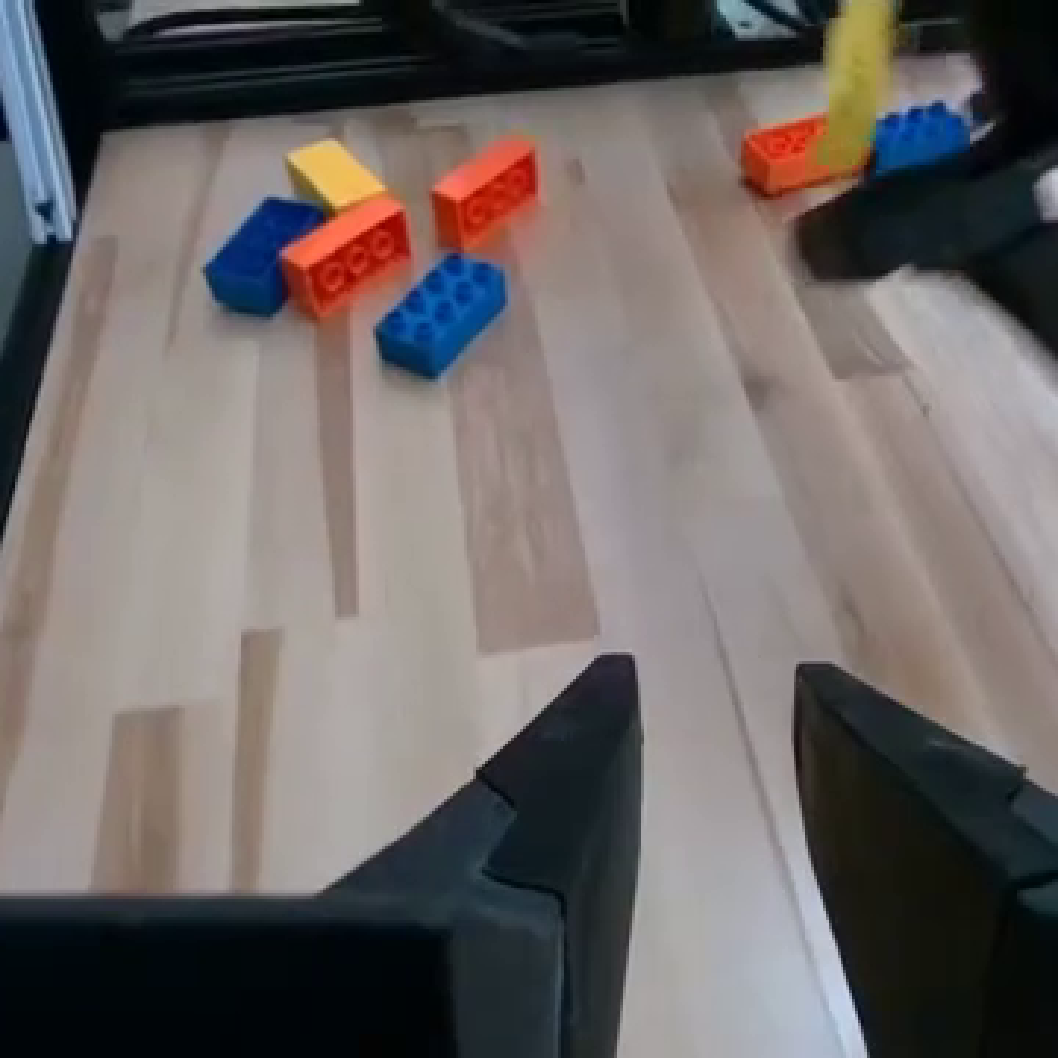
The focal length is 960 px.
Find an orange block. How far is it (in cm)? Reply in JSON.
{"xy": [489, 189], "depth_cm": 50.0}
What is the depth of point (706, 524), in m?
0.395
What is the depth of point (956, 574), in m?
0.381
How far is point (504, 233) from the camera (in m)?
0.514
